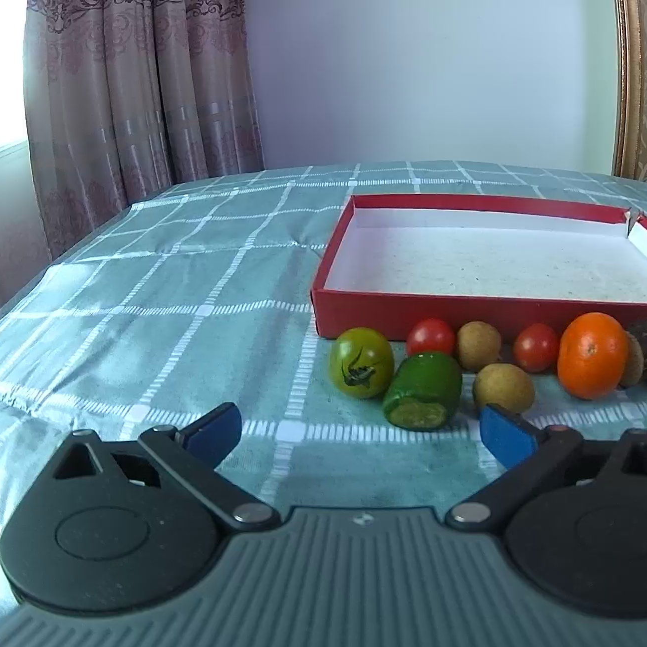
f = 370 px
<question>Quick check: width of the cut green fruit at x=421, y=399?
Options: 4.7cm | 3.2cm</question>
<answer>3.2cm</answer>
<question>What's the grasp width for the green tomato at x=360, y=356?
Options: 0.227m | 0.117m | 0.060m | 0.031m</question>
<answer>0.031m</answer>
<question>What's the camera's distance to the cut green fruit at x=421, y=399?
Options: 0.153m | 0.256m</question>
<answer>0.153m</answer>
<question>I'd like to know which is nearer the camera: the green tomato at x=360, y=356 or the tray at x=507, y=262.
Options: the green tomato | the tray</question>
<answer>the green tomato</answer>
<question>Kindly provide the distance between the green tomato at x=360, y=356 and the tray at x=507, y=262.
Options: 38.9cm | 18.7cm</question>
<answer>18.7cm</answer>
